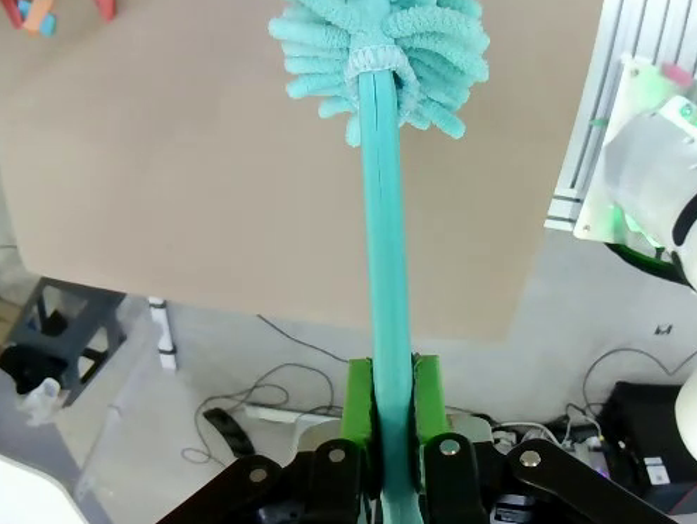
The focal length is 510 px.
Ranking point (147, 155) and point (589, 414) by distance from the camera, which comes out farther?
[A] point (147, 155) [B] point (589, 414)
[B]

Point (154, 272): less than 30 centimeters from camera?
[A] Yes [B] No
[B]

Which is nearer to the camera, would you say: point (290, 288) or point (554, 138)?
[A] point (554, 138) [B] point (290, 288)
[A]

